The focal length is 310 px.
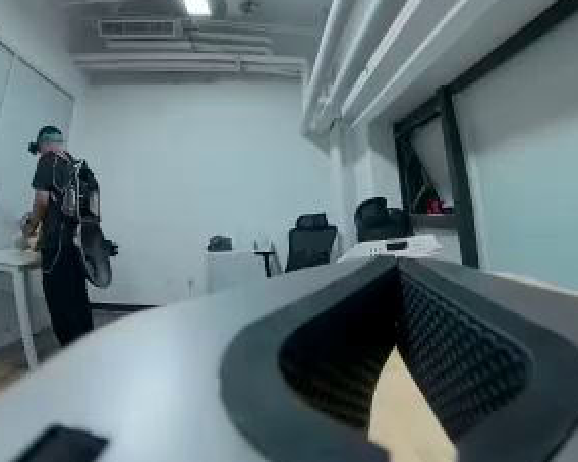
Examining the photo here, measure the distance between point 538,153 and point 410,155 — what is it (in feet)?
5.001

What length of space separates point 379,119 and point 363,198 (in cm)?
83.2

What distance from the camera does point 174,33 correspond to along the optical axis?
283.5 centimetres

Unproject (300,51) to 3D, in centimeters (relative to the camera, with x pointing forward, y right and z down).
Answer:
(323.1, 3.0, -204.5)

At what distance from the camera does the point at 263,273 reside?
3.046 metres

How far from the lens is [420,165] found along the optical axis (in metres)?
2.541

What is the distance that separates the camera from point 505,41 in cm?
99.3

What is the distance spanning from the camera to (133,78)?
3.445 meters

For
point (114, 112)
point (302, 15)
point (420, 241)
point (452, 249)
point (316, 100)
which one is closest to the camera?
point (420, 241)

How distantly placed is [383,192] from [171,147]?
237.1cm

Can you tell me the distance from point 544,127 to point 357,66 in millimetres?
1240

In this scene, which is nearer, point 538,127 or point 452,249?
point 538,127

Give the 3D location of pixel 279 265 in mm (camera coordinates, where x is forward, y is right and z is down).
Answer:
(3446, -97, 358)

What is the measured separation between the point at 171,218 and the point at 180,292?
30.06 inches

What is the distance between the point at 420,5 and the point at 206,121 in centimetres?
288.1

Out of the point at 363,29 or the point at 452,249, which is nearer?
the point at 363,29

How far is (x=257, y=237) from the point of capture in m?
3.534

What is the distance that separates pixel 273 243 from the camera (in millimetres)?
3541

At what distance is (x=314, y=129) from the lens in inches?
133.65

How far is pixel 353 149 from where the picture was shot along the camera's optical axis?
316.0cm

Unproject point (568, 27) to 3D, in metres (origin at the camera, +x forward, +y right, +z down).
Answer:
(0.673, 1.070, -0.723)

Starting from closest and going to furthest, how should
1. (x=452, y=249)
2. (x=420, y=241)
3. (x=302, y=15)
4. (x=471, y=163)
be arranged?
(x=420, y=241)
(x=471, y=163)
(x=452, y=249)
(x=302, y=15)

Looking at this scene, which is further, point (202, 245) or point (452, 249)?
point (202, 245)
